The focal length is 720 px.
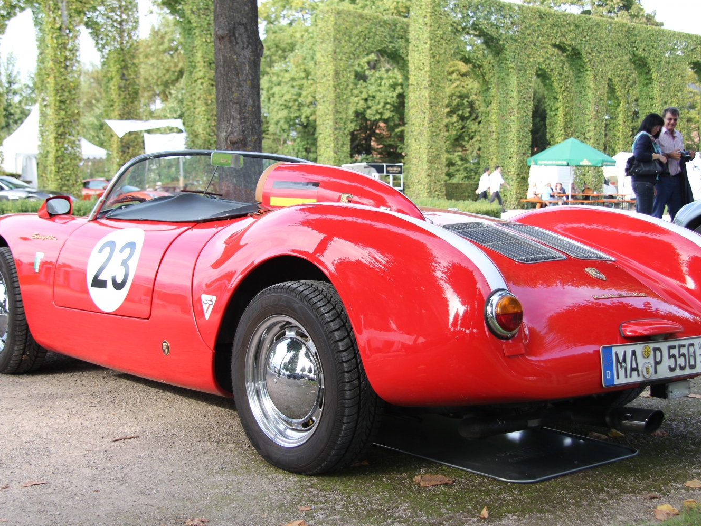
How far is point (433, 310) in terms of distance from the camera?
2.26 m

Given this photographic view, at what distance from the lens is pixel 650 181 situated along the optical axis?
25.3 ft

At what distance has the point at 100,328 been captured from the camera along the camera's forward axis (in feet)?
11.5

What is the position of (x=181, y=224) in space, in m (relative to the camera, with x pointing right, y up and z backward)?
(-0.80, 0.18, -3.39)

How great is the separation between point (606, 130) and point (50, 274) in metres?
41.5

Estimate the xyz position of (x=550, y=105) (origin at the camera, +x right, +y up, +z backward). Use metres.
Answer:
(7.86, 6.18, -28.07)

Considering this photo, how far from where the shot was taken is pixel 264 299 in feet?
8.80

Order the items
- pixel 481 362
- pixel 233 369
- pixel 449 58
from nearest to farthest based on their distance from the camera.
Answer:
pixel 481 362, pixel 233 369, pixel 449 58

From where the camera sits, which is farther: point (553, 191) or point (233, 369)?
point (553, 191)

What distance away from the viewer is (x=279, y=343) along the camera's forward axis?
108 inches

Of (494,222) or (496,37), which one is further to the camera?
(496,37)

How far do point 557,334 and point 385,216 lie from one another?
723 mm

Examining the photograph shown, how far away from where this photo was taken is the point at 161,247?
3249 mm

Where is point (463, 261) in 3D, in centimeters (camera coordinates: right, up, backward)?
(37, 0, -231)

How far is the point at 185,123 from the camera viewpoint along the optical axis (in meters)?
24.3

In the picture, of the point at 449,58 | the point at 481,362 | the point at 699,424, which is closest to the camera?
the point at 481,362

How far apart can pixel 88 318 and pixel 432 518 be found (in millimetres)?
2107

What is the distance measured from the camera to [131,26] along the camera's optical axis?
24.2 meters

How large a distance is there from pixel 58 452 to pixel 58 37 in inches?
786

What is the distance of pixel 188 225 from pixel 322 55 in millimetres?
21481

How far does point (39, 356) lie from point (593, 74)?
87.7ft

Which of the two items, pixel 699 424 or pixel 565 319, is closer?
pixel 565 319

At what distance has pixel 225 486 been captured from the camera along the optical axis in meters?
2.53
